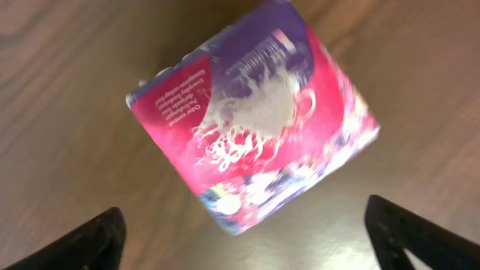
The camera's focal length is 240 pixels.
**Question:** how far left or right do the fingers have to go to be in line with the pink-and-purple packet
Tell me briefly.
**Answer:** Maybe 0.8 centimeters right.

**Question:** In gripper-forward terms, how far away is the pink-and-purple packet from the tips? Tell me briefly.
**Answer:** It's 4.9 centimeters.

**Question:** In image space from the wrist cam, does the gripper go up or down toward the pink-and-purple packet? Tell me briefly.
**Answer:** Nudge it up.

